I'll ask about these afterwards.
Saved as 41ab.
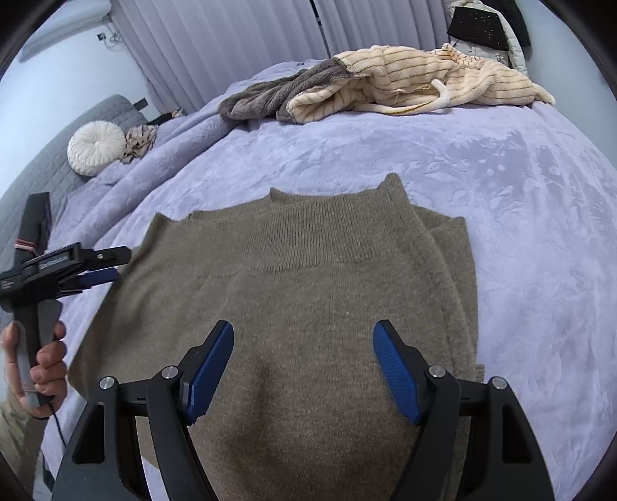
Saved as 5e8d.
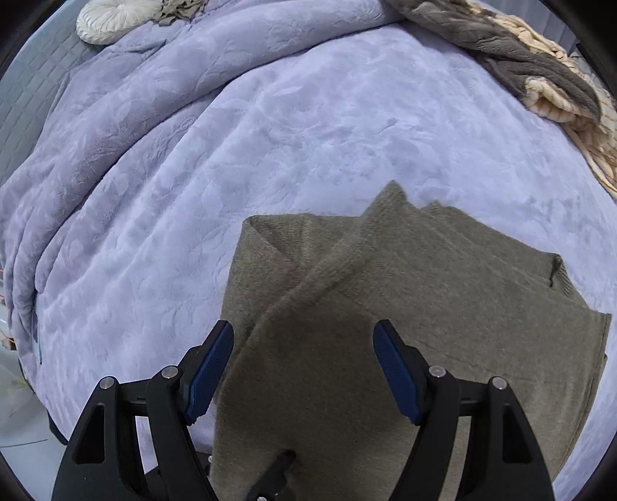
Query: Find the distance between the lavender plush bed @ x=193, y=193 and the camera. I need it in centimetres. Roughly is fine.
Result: 19 cm
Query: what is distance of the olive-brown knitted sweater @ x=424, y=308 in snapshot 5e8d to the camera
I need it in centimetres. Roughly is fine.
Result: 14 cm
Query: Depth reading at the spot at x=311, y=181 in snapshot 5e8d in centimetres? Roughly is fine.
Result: 17 cm
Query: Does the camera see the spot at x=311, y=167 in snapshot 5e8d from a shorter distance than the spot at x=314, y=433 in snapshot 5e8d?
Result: no
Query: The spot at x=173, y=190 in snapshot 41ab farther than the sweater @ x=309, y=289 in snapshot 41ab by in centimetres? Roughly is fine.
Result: 22 cm
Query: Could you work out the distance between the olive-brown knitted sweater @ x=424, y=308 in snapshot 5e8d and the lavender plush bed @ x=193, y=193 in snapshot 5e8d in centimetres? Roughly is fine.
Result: 21 cm
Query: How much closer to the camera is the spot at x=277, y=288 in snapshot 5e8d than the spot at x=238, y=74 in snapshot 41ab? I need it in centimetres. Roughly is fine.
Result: 108 cm
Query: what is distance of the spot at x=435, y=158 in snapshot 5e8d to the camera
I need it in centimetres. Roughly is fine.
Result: 16 cm
